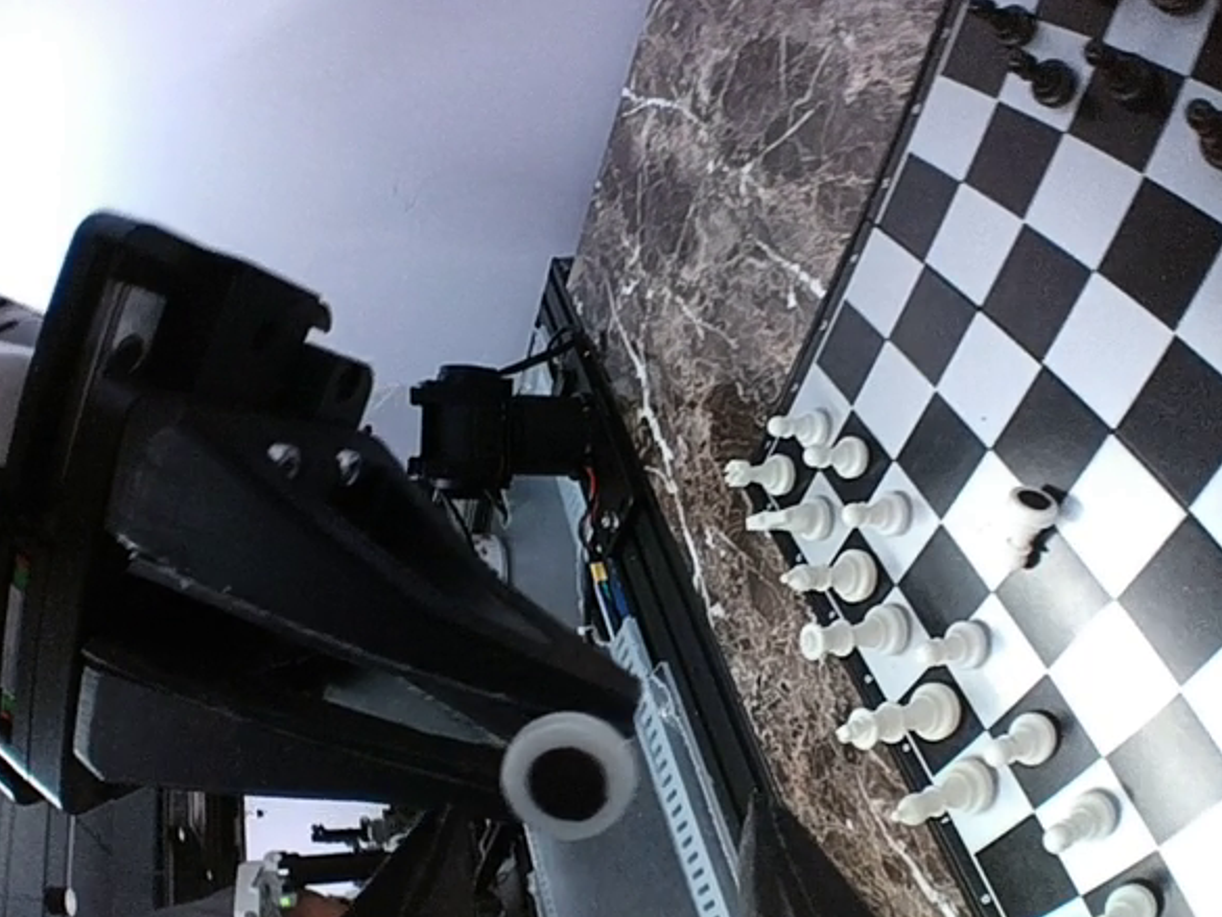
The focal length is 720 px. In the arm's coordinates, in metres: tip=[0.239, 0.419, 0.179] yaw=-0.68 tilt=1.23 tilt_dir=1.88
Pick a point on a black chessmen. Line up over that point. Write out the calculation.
Black chessmen: at (1012, 21)
Spot straight below the gripper: (1126, 690)
Error right in the picture ≈ -0.002 m
Error up in the picture ≈ 0.199 m
Picture right, in the arm's axes = (cos(yaw), sin(yaw)) = (cos(-0.68), sin(-0.68)) = (0.778, -0.629)
Picture up, in the arm's axes = (-sin(yaw), cos(yaw)) = (0.629, 0.778)
Move = error right × picture right + error up × picture up = -0.002 × (0.778, -0.629) + 0.199 × (0.629, 0.778) = (0.124, 0.156) m
Goal = tip + move = (0.239, 0.419) + (0.124, 0.156) = (0.363, 0.575) m
Distance to move = √(0.124² + 0.156²) = 0.199 m
Lined up before the move (within 0.02 m)? 0.199 ≥ 0.02, so no
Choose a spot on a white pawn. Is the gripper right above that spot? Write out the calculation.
White pawn: at (886, 512)
Spot straight below the gripper: (1126, 690)
Error right in the picture ≈ -0.090 m
Error up in the picture ≈ 0.053 m
Picture right, in the arm's axes = (cos(yaw), sin(yaw)) = (cos(-0.68), sin(-0.68)) = (0.778, -0.629)
Picture up, in the arm's axes = (-sin(yaw), cos(yaw)) = (0.629, 0.778)
Move = error right × picture right + error up × picture up = -0.090 × (0.778, -0.629) + 0.053 × (0.629, 0.778) = (-0.037, 0.098) m
Goal = tip + move = (0.239, 0.419) + (-0.037, 0.098) = (0.202, 0.517) m
Distance to move = √((-0.037)² + 0.098²) = 0.105 m
Lined up (within 0.02 m)? 0.105 ≥ 0.02, so no
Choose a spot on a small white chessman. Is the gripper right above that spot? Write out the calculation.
Small white chessman: at (966, 790)
Spot straight below the gripper: (1126, 690)
Error right in the picture ≈ -0.050 m
Error up in the picture ≈ -0.037 m
Picture right, in the arm's axes = (cos(yaw), sin(yaw)) = (cos(-0.68), sin(-0.68)) = (0.778, -0.629)
Picture up, in the arm's axes = (-sin(yaw), cos(yaw)) = (0.629, 0.778)
Move = error right × picture right + error up × picture up = -0.050 × (0.778, -0.629) + (-0.037) × (0.629, 0.778) = (-0.062, 0.003) m
Goal = tip + move = (0.239, 0.419) + (-0.062, 0.003) = (0.177, 0.422) m
Distance to move = √((-0.062)² + 0.003²) = 0.062 m
Lined up (within 0.02 m)? 0.062 ≥ 0.02, so no
